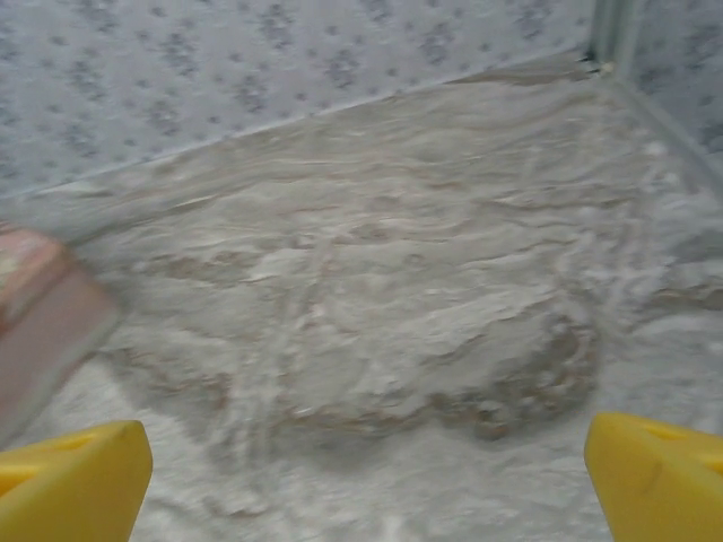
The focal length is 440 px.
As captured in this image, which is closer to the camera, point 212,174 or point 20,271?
point 20,271

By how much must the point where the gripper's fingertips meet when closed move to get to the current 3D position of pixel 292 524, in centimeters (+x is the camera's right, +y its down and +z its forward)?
(-4.1, 10.9, 15.6)

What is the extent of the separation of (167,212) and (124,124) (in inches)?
6.61

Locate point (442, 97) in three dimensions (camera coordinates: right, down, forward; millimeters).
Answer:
(91, -199, 504)

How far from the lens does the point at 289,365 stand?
318mm

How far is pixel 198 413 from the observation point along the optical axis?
308 mm

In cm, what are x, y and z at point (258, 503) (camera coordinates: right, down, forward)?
(-6.2, 13.8, 26.1)

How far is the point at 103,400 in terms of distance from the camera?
0.333m

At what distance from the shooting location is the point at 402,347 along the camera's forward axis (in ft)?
1.010

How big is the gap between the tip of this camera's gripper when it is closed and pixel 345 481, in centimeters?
18.7

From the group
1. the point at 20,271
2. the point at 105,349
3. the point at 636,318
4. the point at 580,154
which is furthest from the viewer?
the point at 580,154

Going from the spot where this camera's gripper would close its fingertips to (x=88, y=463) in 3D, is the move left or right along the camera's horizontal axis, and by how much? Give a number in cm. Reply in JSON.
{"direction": "left", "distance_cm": 4.8}

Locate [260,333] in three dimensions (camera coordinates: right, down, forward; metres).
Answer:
(-0.080, 0.048, 0.342)

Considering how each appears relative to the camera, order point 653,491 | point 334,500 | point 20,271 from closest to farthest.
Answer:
point 653,491
point 334,500
point 20,271

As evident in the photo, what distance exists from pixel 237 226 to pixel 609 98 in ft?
1.284

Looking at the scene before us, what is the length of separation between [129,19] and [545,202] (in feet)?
1.527

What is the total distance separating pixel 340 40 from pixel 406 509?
0.480 metres

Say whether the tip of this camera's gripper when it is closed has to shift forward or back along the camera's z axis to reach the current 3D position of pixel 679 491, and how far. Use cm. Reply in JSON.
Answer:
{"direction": "back", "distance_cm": 2.5}

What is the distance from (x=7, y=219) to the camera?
1.769ft

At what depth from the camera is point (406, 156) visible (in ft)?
1.470

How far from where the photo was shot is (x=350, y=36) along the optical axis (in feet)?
1.653

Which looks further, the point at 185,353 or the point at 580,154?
the point at 580,154

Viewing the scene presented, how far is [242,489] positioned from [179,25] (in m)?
0.469

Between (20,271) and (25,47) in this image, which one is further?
(25,47)

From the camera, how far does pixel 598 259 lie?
1.047 ft

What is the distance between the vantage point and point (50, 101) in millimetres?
520

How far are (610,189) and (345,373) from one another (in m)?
0.262
